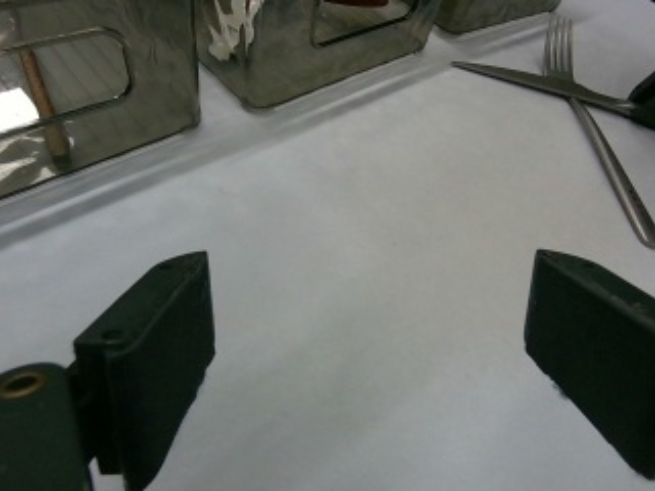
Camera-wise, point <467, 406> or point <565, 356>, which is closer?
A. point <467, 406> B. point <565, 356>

B

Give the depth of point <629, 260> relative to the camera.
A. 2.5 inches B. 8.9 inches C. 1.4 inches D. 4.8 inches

B

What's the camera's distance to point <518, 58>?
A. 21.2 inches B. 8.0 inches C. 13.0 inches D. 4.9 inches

C

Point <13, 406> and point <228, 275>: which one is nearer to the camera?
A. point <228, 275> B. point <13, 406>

B

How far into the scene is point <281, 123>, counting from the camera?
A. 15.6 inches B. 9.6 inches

B

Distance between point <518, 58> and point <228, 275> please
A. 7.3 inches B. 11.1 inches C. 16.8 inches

B

